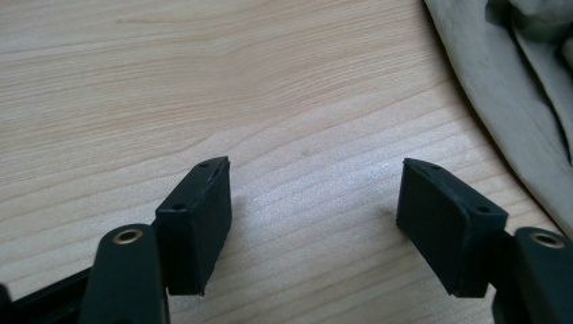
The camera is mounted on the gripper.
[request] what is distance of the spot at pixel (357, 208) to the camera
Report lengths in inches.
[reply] 4.5 inches
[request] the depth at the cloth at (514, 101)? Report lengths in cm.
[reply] 13.9 centimetres
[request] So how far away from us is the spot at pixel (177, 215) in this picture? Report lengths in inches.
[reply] 2.6 inches
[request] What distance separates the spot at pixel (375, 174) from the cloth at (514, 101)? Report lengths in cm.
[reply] 8.1 centimetres
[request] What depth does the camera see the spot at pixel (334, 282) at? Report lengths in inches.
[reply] 4.0 inches
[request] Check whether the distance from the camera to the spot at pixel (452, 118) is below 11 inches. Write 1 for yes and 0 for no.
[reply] 1
